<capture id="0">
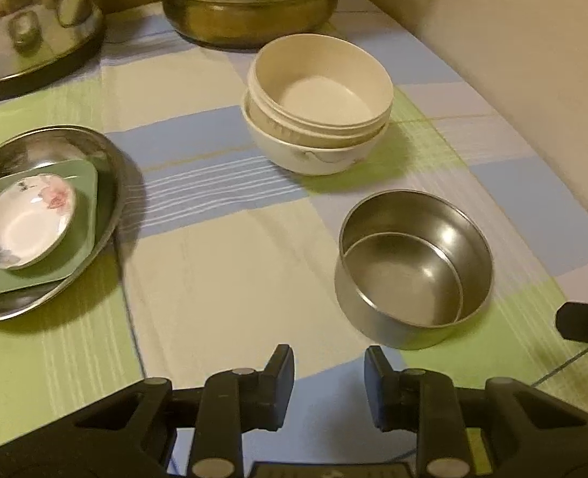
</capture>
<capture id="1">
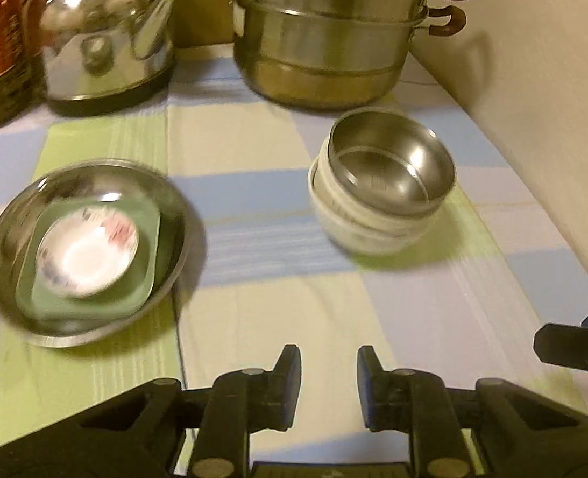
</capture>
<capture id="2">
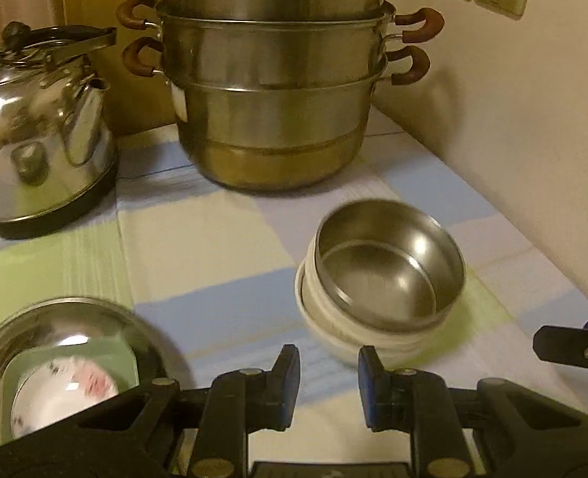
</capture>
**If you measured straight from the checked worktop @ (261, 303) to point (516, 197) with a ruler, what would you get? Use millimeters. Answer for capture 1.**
Roughly 368 mm.

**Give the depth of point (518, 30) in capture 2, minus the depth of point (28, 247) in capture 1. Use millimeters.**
54 mm.

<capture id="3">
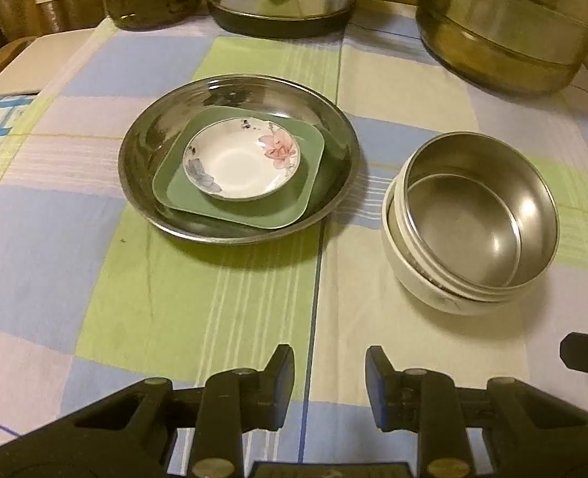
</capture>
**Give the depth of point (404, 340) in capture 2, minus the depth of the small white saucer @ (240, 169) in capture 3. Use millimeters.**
-100 mm.

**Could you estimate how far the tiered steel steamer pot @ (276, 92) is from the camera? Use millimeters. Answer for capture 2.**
Roughly 396 mm.

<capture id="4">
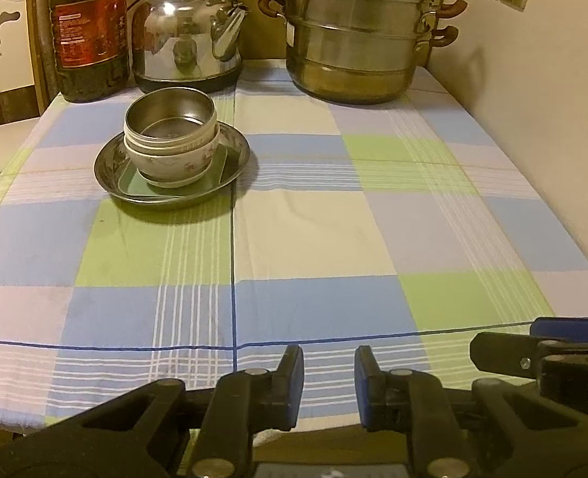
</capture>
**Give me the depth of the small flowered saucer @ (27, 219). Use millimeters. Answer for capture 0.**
Roughly 316 mm.

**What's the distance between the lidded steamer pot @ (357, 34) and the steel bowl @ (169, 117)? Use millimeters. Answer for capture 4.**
Roughly 341 mm.

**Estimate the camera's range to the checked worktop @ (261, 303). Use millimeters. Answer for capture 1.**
Roughly 345 mm.

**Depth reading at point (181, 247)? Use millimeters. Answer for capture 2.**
Roughly 430 mm.

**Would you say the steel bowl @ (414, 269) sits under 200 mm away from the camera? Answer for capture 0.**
Nope.

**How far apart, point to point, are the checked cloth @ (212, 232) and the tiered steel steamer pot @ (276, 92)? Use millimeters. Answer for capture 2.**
Roughly 169 mm.

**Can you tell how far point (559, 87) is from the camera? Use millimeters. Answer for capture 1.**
Roughly 417 mm.

